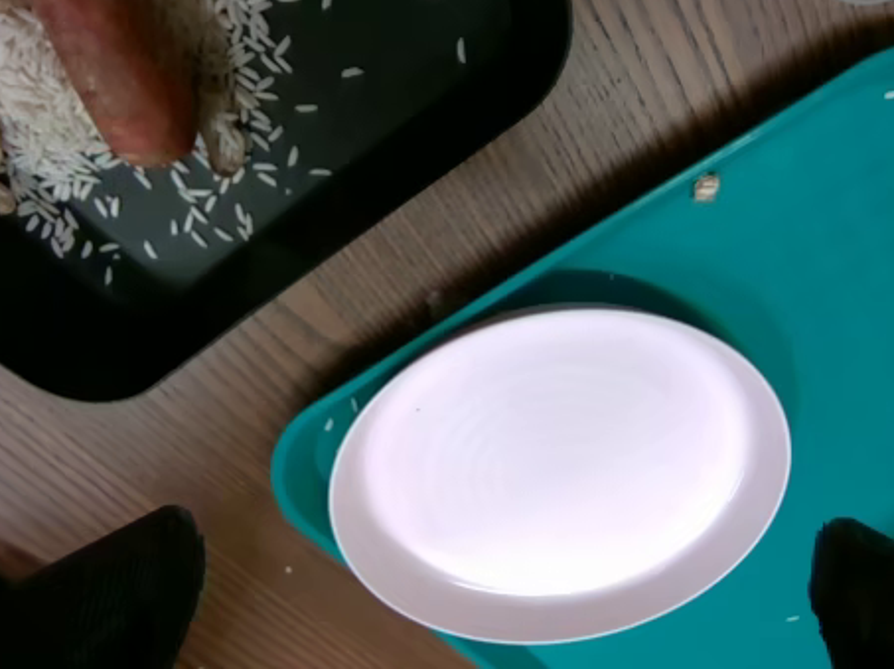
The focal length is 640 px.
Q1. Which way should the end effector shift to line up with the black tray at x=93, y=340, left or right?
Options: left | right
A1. left

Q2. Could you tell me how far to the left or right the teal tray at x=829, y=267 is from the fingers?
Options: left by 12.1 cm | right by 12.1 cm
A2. right by 12.1 cm

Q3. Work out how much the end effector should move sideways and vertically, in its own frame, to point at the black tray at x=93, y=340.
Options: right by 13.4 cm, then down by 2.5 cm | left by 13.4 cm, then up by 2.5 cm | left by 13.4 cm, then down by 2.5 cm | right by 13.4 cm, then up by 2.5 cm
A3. left by 13.4 cm, then down by 2.5 cm

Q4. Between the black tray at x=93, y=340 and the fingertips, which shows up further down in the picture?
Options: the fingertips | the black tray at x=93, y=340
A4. the fingertips

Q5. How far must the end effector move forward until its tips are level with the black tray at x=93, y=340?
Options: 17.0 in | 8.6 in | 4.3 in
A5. 4.3 in

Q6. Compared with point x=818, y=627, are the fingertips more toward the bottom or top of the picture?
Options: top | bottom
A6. top

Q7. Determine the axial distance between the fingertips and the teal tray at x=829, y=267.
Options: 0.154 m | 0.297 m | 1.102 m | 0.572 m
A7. 0.154 m

